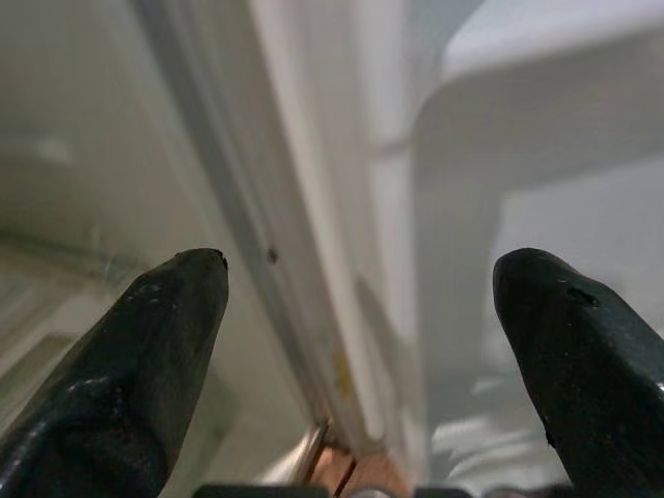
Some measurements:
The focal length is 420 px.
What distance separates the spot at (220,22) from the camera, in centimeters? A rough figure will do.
17 cm.
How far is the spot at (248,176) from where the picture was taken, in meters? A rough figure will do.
0.22 m.
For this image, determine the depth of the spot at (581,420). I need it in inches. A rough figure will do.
3 in.
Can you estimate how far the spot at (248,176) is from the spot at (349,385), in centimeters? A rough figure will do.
21 cm.
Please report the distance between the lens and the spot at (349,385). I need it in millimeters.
352 mm.
